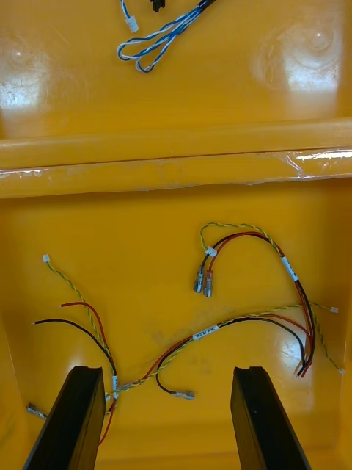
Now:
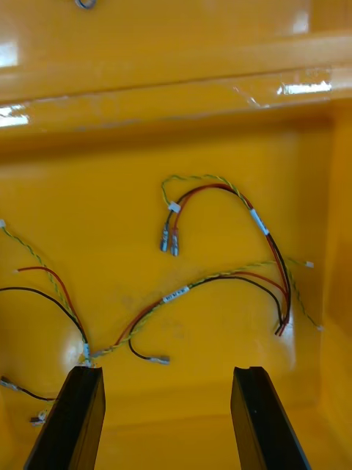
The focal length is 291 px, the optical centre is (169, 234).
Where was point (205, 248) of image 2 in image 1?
[237, 290]
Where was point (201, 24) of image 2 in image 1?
[247, 90]
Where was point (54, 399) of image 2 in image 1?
hidden
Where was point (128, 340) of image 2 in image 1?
[156, 374]
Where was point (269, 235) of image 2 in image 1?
[298, 281]
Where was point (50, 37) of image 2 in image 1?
[109, 95]
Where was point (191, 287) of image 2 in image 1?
[220, 326]
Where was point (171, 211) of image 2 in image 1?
[207, 255]
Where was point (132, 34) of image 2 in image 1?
[184, 96]
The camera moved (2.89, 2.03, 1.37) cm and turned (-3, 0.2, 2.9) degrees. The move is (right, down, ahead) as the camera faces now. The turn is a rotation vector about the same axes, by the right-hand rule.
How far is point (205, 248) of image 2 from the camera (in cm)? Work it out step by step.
Match in image 1: (237, 290)
Lens distortion: small
Without the rotation = (237, 290) rotated by (3, -0.2, -2.9) degrees = (238, 271)
Parallax in x = 238 - 205 = 33 px
Pixels from centre = 238 - 169 = 69 px
Depth = (focal length · move right - pixels from centre · move ahead) / parallax = (291 · 2.89 - 69 · 1.37) / 33 = (840.99 - 94.53) / 33 = 746.46 / 33 = 22.6 cm
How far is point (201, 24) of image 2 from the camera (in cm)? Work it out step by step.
Match in image 1: (247, 90)
Lens distortion: small
Without the rotation = (247, 90) rotated by (3, -0.2, -2.9) degrees = (240, 67)
Parallax in y = 67 - 24 = 43 px
Pixels from centre = 67 - 234 = -167 px
Depth = (focal length · move down - pixels from centre · move ahead) / parallax = (291 · 2.03 - (-167) · 1.37) / 43 = (590.73 - (-228.79)) / 43 = 819.52 / 43 = 19.1 cm
